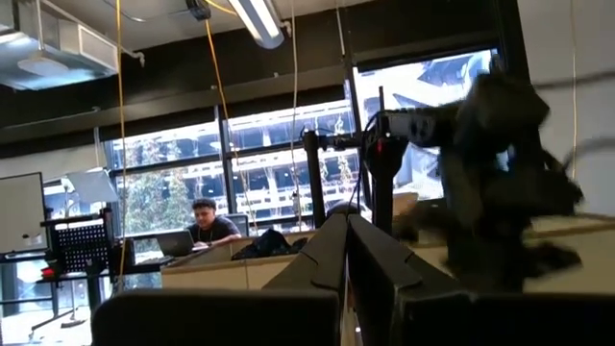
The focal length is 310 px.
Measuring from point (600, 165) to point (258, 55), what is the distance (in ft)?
10.81

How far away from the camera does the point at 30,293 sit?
346.8cm

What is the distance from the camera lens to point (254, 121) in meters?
3.54

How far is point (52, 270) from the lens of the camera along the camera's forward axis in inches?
91.45

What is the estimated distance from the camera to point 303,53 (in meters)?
3.34

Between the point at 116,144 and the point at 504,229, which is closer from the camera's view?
the point at 504,229

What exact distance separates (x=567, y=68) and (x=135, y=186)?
4395mm

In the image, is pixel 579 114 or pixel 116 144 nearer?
pixel 579 114

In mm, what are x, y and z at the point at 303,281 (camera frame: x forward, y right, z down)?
(61, -1, 21)

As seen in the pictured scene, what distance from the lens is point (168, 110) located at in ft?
11.41

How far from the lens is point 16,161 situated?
3750 mm

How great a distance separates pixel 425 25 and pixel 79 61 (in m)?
3.58

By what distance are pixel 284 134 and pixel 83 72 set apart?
2.28 m

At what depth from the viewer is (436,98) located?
3.39 meters

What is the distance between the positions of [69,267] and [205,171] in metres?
1.57

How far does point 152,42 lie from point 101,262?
8.296ft

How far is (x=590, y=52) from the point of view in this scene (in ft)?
8.04

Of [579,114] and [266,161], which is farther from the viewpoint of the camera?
[266,161]

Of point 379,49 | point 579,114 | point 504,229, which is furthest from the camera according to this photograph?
point 379,49

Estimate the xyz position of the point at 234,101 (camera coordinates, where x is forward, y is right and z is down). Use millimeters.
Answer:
(3422, -830, -824)

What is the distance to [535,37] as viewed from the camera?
8.552 ft

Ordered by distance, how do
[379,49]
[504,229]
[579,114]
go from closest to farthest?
[504,229]
[579,114]
[379,49]

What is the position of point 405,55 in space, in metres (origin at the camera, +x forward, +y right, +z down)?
(3.239, 1.000, -1.265)
